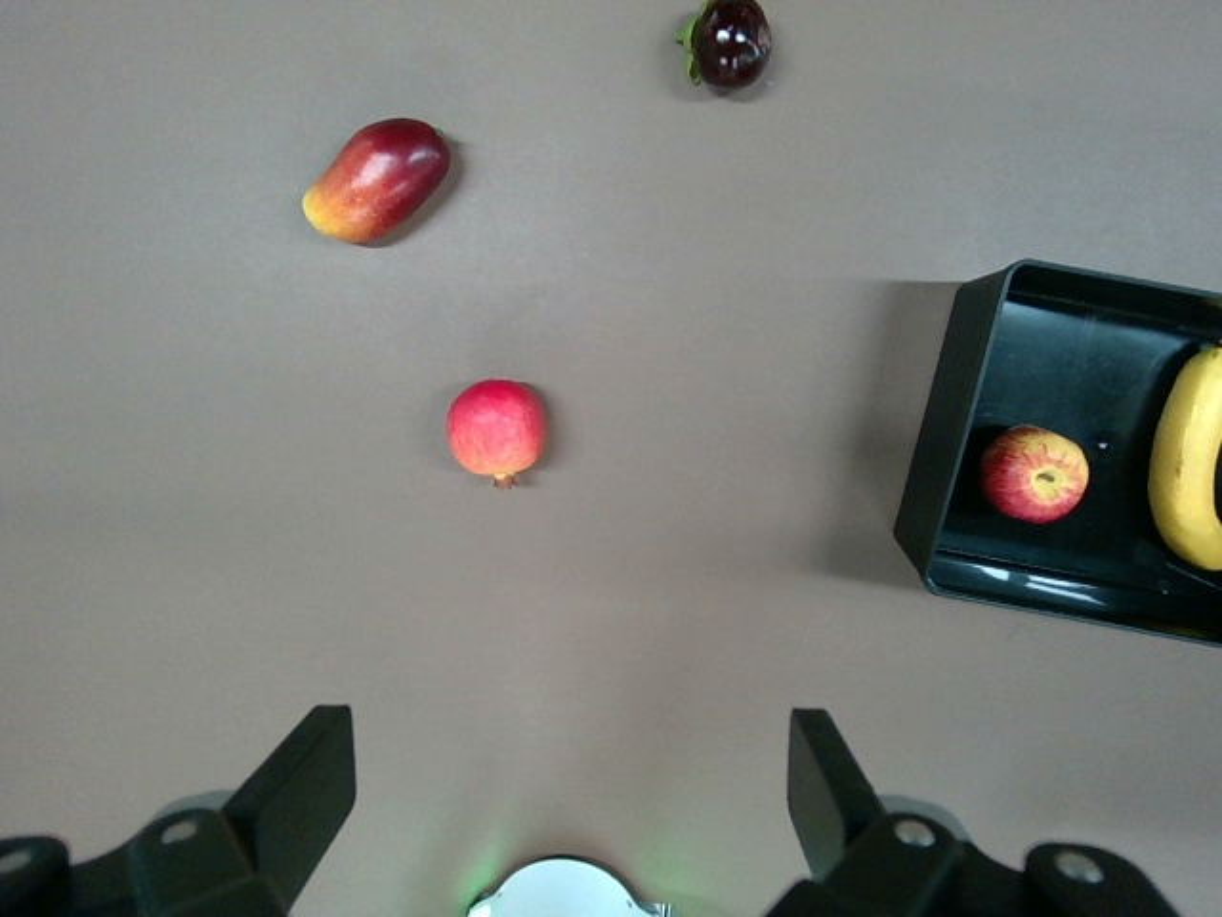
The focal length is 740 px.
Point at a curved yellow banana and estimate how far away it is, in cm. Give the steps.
Pixel: (1190, 425)
Endpoints: (1184, 365), (1184, 558)
Size in the image = 558 - 365 = 193 px
Real size ~ 15.6 cm
Depth = focal length * real size / size in the image = 740 * 15.6 / 193 = 59.8 cm
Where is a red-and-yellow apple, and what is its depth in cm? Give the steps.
Pixel: (1033, 469)
Endpoints: (1018, 519), (1048, 430)
Size in the image = sqrt((1048 - 1018)**2 + (519 - 430)**2) = 94 px
Real size ~ 7.1 cm
Depth = focal length * real size / size in the image = 740 * 7.1 / 94 = 55.9 cm
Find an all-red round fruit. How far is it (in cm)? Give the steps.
Pixel: (493, 421)
Endpoints: (462, 466), (532, 390)
Size in the image = sqrt((532 - 462)**2 + (466 - 390)**2) = 103 px
Real size ~ 8.1 cm
Depth = focal length * real size / size in the image = 740 * 8.1 / 103 = 58.2 cm
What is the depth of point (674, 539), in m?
0.65
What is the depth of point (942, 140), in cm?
57.3
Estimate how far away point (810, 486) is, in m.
0.63
